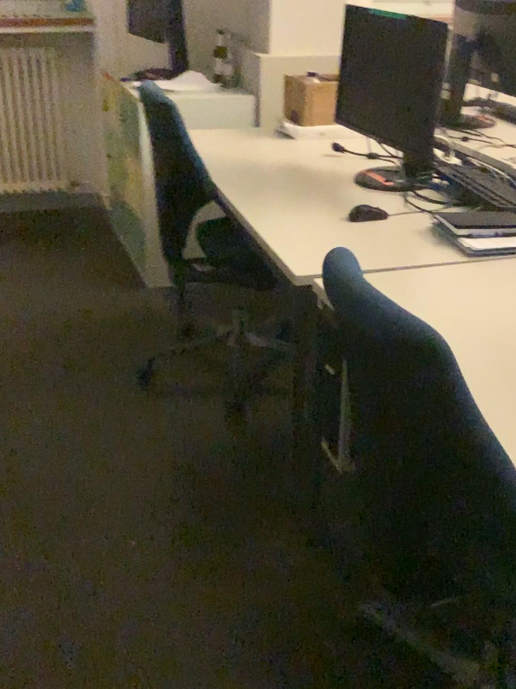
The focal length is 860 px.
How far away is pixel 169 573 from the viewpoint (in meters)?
2.11

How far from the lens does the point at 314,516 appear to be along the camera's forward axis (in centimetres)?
231

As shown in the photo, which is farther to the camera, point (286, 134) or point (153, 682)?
point (286, 134)

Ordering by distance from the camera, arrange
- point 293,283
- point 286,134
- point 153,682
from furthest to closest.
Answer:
point 286,134, point 293,283, point 153,682

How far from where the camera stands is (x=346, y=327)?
45.4 inches

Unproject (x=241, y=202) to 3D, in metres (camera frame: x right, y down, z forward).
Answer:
(-0.05, -0.40, 2.43)

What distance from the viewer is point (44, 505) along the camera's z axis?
2348 mm

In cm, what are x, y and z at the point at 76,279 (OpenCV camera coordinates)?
(-81, -29, 388)

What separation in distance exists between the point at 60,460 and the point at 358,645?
109 cm

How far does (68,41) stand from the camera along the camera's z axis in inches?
180

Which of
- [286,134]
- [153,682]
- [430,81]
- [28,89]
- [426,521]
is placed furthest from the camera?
[28,89]

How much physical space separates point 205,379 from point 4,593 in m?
1.16

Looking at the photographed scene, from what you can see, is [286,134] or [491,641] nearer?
[491,641]

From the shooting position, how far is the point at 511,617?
180 cm

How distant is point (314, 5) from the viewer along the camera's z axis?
3.56m

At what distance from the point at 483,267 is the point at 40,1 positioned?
3375mm

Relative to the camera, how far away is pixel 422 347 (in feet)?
3.52

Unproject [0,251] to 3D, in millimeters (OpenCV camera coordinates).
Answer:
(-1259, -455, 4228)

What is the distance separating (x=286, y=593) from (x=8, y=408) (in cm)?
123

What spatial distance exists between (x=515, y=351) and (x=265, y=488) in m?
1.04

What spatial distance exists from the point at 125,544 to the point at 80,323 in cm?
142

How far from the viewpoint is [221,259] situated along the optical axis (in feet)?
9.16
